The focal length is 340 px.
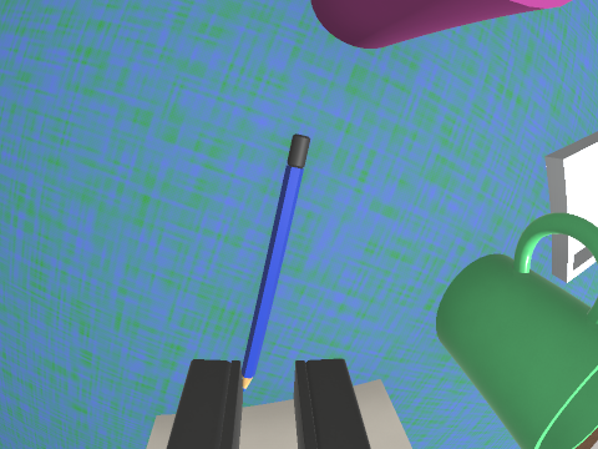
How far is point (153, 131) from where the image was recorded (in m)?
0.138

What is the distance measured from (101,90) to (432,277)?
19.4 cm

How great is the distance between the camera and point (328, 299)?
17.0cm

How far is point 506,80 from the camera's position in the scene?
0.493ft

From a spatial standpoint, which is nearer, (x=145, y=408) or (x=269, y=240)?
(x=269, y=240)

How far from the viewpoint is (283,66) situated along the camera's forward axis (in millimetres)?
138

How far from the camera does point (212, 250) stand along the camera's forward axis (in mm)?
156

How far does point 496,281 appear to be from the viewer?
0.152m

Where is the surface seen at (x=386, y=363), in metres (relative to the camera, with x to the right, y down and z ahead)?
(0.054, 0.083, 0.187)

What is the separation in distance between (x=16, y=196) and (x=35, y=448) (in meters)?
0.237

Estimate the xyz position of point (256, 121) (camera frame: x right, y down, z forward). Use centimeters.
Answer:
(-1.8, -4.5, 14.3)

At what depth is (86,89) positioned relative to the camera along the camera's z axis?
0.128m

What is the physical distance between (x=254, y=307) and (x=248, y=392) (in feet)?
0.197

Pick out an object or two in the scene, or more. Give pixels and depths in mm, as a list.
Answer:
- pencil (275, 253): 152 mm
- mug (540, 339): 109 mm

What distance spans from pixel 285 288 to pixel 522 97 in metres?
0.170

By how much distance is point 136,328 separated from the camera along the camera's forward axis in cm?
16.3
